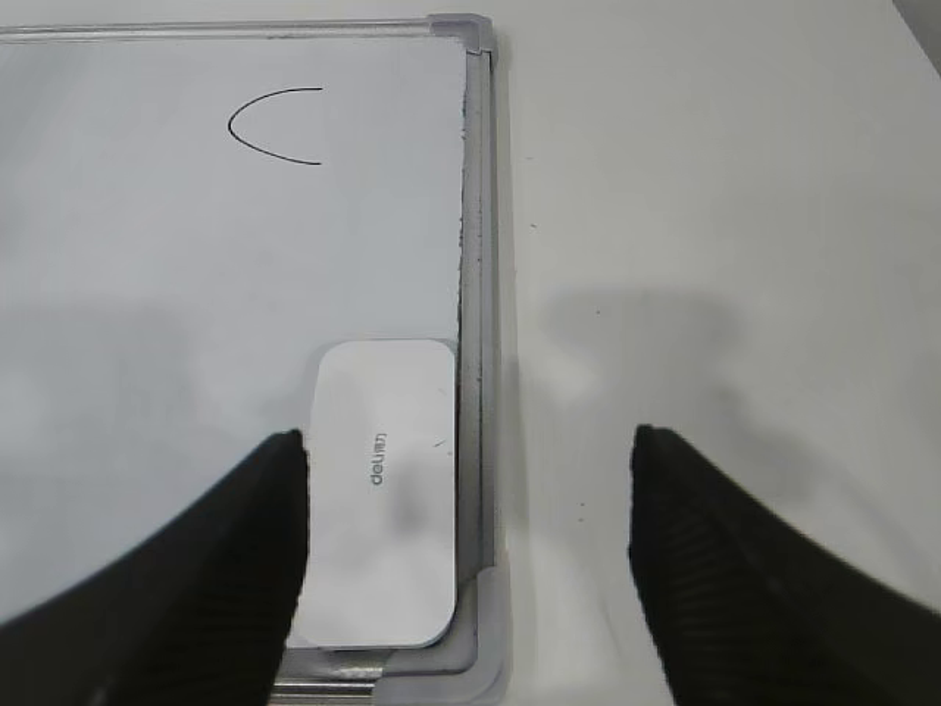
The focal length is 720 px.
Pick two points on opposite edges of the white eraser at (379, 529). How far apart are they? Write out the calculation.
Actual size ≈ 13.5 cm
Endpoints: (370, 646), (395, 341)
Size in the image = sqrt((395 - 370)^2 + (646 - 341)^2) = 306 px
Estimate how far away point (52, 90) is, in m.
0.505
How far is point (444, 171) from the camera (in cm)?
44.7
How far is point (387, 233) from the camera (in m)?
0.418
